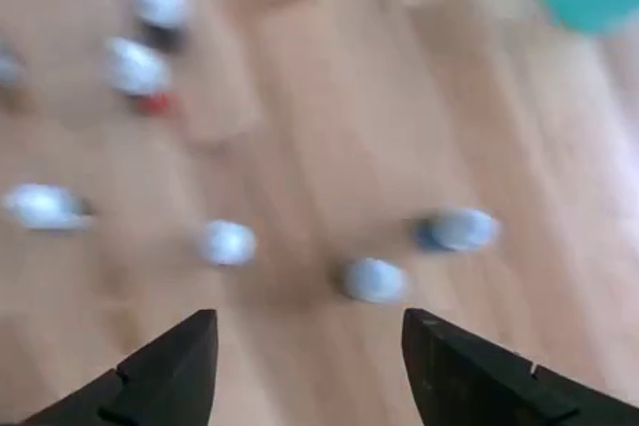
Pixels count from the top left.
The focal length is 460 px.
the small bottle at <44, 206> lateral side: left
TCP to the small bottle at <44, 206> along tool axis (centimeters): 6.9
